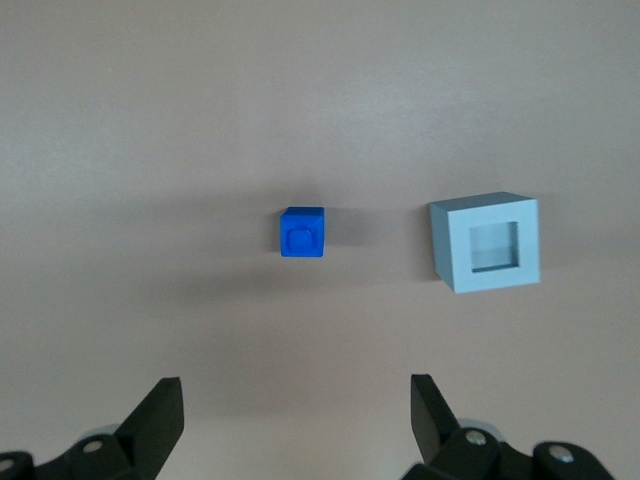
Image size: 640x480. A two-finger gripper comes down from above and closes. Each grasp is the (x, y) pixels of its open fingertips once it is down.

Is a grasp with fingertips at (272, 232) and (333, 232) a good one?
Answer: Yes

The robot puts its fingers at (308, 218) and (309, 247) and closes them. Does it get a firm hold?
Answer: No

